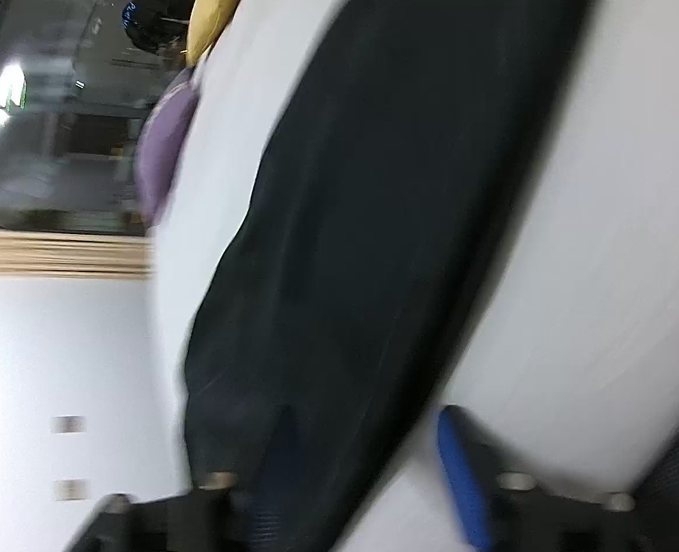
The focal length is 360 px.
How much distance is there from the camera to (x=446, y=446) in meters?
0.09

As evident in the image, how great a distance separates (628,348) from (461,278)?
0.06 meters

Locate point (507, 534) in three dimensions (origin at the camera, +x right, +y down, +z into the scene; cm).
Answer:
(3.4, 5.3, 5.3)

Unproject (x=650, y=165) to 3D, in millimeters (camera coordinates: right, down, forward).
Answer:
(77, -31, 61)

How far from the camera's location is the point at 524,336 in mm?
91

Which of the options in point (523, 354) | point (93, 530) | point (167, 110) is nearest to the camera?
point (93, 530)

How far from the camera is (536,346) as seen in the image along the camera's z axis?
8.7 centimetres

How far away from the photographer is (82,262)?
1.83 m

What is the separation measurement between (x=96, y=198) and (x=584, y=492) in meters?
3.51

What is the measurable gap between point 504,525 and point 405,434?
6.5cm

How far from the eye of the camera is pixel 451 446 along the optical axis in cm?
9.0

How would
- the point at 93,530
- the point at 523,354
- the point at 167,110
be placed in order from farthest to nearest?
the point at 167,110 → the point at 523,354 → the point at 93,530

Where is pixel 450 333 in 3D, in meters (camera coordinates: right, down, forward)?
(0.036, 0.018, 0.111)

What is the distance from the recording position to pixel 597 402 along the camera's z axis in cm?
6.9

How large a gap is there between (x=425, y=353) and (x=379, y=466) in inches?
2.01

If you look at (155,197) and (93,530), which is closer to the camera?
(93,530)

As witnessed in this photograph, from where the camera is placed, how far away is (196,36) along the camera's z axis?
2.673 ft

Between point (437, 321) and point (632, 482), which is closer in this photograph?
point (632, 482)

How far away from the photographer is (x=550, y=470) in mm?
75

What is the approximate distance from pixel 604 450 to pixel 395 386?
73mm

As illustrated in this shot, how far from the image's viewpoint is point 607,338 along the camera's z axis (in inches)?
2.77

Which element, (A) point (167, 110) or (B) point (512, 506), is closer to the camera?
(B) point (512, 506)

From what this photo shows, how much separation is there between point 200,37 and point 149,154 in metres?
0.38
